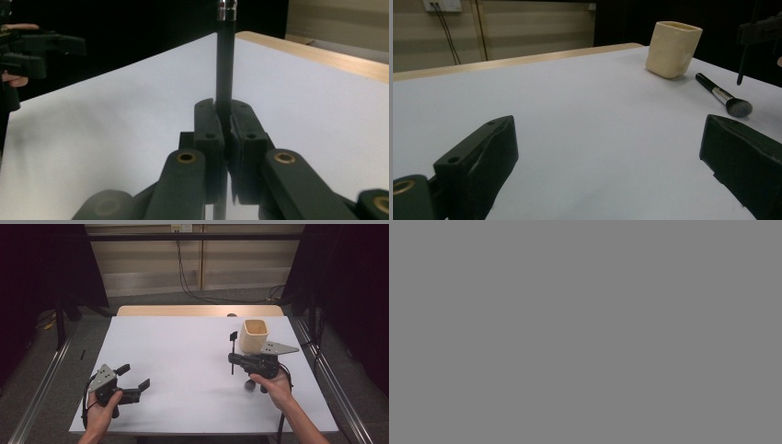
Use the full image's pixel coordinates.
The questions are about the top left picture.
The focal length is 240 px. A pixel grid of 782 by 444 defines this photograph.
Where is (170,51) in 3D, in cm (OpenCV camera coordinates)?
(-5.8, -14.1, 58.0)

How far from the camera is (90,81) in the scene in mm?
517

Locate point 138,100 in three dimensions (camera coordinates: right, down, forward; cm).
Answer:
(-9.4, -1.6, 41.2)

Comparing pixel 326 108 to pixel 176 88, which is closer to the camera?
pixel 326 108

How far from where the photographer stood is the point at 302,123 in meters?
0.296

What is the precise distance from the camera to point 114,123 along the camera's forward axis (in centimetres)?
36.8

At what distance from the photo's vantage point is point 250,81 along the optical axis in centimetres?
40.2

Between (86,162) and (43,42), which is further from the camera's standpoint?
(43,42)

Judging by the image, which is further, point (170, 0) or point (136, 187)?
point (170, 0)

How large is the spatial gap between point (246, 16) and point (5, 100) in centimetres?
106.8

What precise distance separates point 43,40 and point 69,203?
0.221 meters

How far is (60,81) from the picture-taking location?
85.6 centimetres

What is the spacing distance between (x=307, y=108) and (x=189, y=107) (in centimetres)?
16.6

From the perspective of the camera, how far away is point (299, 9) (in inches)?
59.34

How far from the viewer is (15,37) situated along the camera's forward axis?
30.7cm

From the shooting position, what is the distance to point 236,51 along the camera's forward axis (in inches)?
20.13

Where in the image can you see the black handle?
(223, 77)

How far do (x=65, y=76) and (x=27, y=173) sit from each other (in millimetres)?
631
